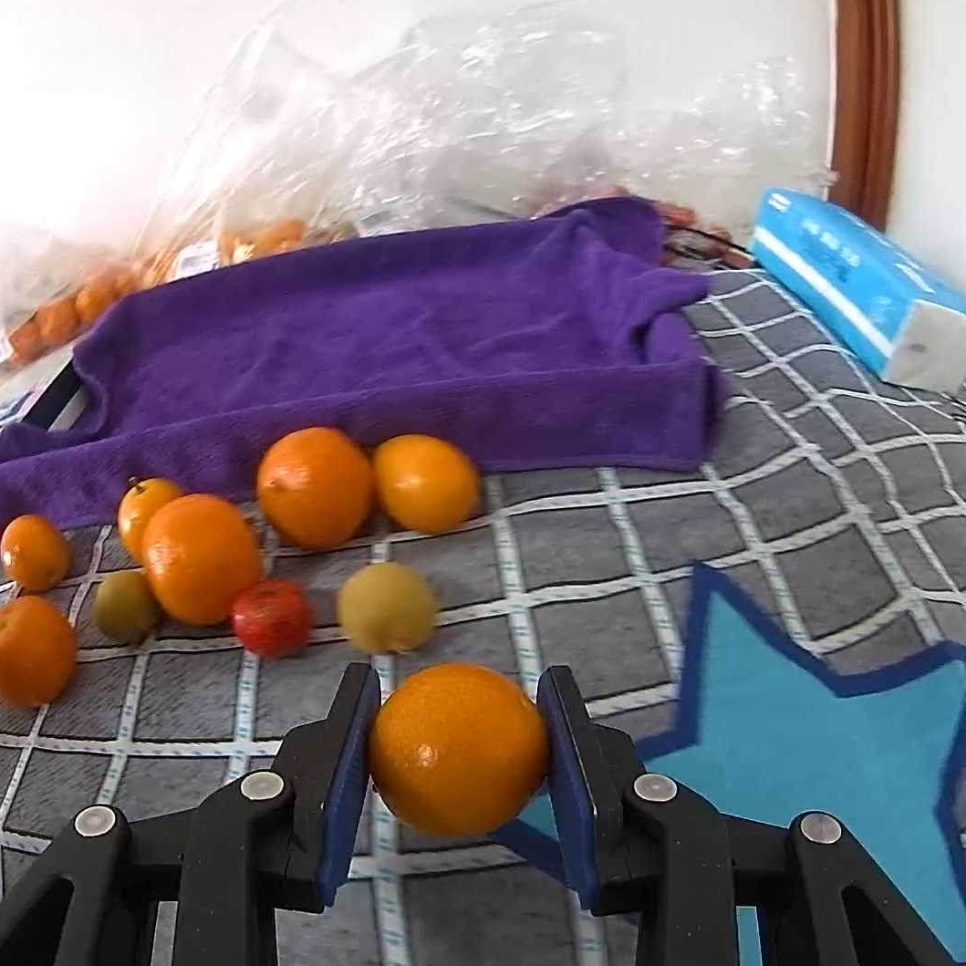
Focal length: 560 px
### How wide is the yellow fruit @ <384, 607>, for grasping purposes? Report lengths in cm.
2.8cm

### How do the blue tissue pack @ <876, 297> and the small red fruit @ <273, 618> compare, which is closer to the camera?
The small red fruit

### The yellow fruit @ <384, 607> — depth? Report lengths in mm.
153mm

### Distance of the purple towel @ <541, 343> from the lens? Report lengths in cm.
26.8cm

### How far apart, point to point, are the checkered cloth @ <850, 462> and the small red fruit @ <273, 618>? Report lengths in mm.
223mm

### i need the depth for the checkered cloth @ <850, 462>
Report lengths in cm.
18.8cm

